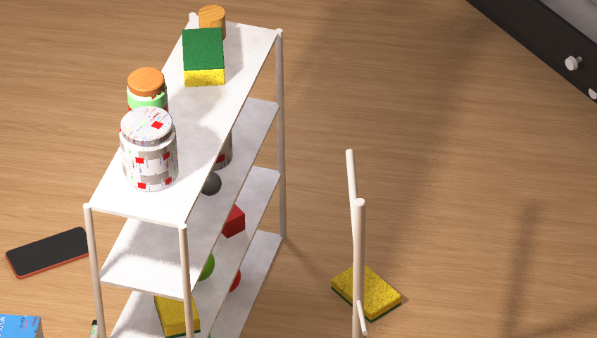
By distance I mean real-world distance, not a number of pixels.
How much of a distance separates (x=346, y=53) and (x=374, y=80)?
4.04 inches

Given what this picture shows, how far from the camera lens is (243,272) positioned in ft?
11.307

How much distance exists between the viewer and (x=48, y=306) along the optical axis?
340.1 cm

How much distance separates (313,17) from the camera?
3989mm

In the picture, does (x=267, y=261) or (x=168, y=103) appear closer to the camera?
(x=168, y=103)

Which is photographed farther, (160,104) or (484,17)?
(484,17)

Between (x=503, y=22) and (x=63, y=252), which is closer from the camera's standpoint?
(x=63, y=252)

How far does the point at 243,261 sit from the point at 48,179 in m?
0.439

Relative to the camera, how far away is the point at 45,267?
3.460 meters

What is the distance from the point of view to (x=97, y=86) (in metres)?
3.835

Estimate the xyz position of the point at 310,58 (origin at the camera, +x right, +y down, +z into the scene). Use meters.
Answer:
(0.025, -0.224, 3.893)

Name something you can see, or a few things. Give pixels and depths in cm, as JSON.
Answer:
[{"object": "sponge", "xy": [374, 293], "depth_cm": 338.3}, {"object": "jar", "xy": [148, 148], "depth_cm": 284.4}]

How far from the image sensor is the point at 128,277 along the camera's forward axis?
2997 mm

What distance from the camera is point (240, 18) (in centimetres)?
399.0

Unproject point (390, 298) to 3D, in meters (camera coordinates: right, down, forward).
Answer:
(0.162, 0.227, 3.374)

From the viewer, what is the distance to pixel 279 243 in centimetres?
349.9

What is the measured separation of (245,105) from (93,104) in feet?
1.954

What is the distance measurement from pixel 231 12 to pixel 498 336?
1.033 m
